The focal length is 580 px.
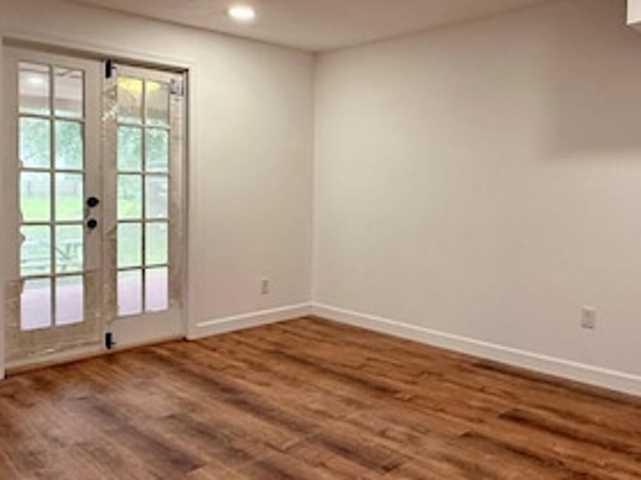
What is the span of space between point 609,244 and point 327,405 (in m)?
1.89

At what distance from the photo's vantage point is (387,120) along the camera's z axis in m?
4.60

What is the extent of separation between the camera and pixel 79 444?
281cm

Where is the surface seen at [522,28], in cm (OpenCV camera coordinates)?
(134, -139, 365)

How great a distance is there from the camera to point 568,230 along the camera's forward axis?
3.51m

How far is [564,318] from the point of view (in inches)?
140

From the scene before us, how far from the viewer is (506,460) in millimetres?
2545

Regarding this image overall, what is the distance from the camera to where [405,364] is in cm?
392

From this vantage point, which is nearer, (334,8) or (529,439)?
(529,439)

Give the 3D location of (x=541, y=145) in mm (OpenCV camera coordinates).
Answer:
(1434, -613, 3614)

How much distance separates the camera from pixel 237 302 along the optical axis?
485 cm

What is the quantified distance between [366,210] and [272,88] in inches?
51.0

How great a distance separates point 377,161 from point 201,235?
4.94 feet

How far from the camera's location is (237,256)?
4.81 metres

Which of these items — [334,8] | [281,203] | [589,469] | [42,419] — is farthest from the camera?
[281,203]

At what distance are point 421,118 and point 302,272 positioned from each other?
70.4 inches

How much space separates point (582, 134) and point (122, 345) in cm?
342

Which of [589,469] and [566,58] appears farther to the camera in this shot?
[566,58]

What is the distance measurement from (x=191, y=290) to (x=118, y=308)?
0.52 meters

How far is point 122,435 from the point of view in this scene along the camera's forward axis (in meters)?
2.90

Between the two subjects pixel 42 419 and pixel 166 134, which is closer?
pixel 42 419

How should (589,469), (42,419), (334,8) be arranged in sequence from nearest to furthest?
(589,469), (42,419), (334,8)

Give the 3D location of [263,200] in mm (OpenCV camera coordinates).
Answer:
(-451, -341, 4936)
